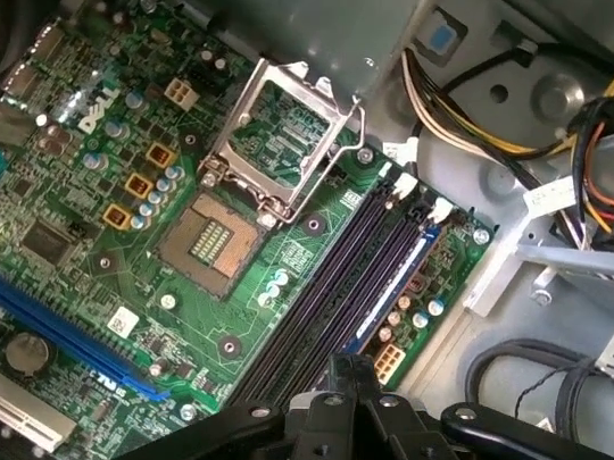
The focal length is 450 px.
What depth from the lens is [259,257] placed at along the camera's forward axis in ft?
0.74

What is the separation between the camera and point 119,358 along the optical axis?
0.23 meters

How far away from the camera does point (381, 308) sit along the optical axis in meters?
0.20

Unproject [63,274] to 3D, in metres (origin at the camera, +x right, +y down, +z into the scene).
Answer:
(-0.122, 0.022, 0.227)

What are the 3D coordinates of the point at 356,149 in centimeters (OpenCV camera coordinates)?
(2.5, -4.1, 22.6)

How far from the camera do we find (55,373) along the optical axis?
0.747 feet

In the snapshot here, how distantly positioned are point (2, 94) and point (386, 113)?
188 mm

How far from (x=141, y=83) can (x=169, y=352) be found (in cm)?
13.6

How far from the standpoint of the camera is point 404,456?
0.09m

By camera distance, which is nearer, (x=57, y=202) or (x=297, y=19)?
(x=297, y=19)

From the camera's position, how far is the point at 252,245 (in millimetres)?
224

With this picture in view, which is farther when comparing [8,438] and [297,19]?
[8,438]

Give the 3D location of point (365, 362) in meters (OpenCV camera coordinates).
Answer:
(0.019, 0.043, 0.144)

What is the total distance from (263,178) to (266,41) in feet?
0.21

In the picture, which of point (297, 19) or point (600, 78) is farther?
point (600, 78)

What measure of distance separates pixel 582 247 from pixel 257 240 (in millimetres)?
155

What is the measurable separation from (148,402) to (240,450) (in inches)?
5.92

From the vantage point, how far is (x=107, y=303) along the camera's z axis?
227 millimetres

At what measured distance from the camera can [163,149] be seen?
220 millimetres

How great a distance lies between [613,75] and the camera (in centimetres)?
23.3

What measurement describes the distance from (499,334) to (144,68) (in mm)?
233
